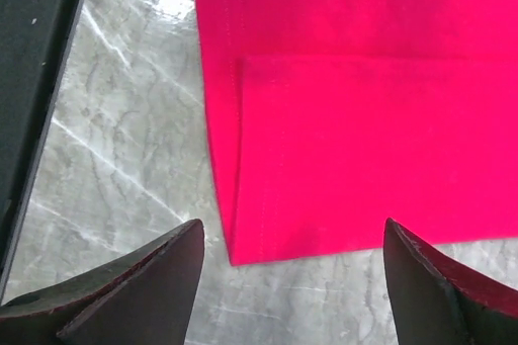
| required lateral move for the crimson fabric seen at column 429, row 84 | right |
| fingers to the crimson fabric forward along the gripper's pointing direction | 9.4 cm |
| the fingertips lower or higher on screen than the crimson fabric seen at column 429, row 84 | lower |
